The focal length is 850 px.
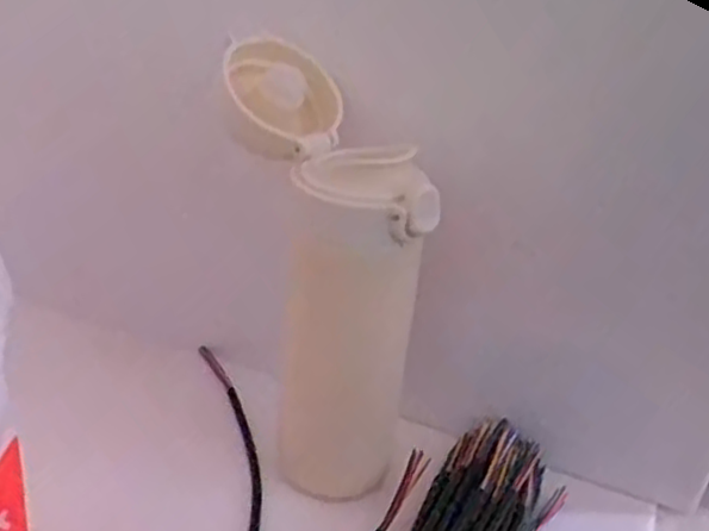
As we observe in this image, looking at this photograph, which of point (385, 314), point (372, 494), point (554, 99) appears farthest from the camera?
point (372, 494)

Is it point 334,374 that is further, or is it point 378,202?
point 334,374

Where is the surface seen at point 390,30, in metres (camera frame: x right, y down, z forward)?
(0.020, -0.133, 0.476)

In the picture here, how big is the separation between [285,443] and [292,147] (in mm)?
164

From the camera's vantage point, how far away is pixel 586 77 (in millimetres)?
314

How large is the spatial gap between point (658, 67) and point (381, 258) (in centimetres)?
16.9

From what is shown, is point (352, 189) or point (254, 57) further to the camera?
point (254, 57)

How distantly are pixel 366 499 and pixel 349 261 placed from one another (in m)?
0.138

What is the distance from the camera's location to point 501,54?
1.265 ft

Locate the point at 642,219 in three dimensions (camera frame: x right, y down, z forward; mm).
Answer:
(116, -18, 339)

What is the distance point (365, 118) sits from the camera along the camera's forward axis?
544 mm

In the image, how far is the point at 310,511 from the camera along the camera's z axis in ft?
1.467

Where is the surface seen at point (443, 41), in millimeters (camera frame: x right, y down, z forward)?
(46, -116, 434)

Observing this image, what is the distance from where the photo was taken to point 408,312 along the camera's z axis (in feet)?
1.342

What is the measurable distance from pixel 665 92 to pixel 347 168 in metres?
0.160

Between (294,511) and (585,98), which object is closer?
(585,98)

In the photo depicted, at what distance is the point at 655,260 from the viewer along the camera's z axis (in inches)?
14.21

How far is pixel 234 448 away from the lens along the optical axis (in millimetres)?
492

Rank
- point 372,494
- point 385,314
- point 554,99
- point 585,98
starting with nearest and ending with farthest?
point 585,98 < point 554,99 < point 385,314 < point 372,494

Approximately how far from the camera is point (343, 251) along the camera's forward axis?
0.386 m

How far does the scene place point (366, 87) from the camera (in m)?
0.523

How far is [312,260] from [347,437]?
102 mm

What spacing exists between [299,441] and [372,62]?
0.226m
